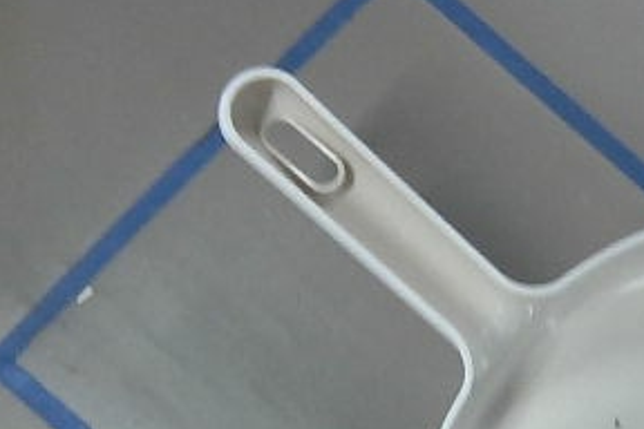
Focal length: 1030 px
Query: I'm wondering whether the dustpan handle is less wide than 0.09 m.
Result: Yes
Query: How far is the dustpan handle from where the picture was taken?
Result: About 0.438 m
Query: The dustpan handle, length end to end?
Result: About 0.158 m
